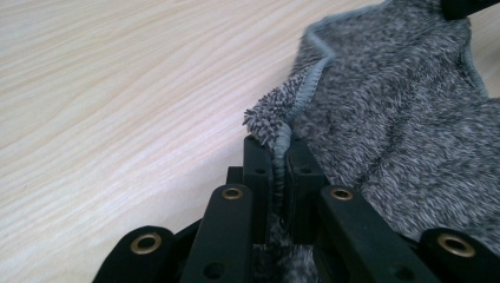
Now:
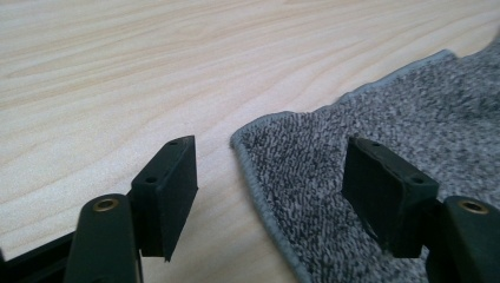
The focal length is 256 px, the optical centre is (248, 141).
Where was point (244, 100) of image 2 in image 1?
[143, 73]
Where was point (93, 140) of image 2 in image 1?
[37, 115]
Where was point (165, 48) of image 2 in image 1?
[85, 50]
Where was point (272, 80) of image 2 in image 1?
[164, 57]
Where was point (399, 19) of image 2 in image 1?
out of view
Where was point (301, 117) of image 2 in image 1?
moved
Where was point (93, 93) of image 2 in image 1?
[34, 87]
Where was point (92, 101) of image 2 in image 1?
[34, 92]
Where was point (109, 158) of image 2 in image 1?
[49, 124]
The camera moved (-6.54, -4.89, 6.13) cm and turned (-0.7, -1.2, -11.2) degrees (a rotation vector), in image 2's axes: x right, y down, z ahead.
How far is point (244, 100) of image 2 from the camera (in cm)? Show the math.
Same point in image 1: (143, 73)
Lens distortion: small
Corrected for the turn = (143, 73) rotated by (0.7, 1.2, 11.2) degrees = (164, 52)
Parallax in x = 164 - 244 = -80 px
Pixels from centre = 164 - 248 = -84 px
Depth = (focal length * move right - pixels from centre * move ahead) / parallax = (256 * (-6.54) - (-84) * 6.13) / (-80) = (-1674.24 - (-514.92)) / (-80) = -1159.32 / (-80) = 14.5 cm
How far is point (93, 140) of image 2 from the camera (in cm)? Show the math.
Same point in image 1: (37, 115)
Lens distortion: small
Corrected for the turn = (37, 115) rotated by (0.7, 1.2, 11.2) degrees = (55, 73)
Parallax in y = 73 - 140 = -67 px
Pixels from centre = 73 - 141 = -68 px
Depth = (focal length * move down - pixels from centre * move ahead) / parallax = (256 * (-4.89) - (-68) * 6.13) / (-67) = (-1251.84 - (-416.84)) / (-67) = -835 / (-67) = 12.5 cm
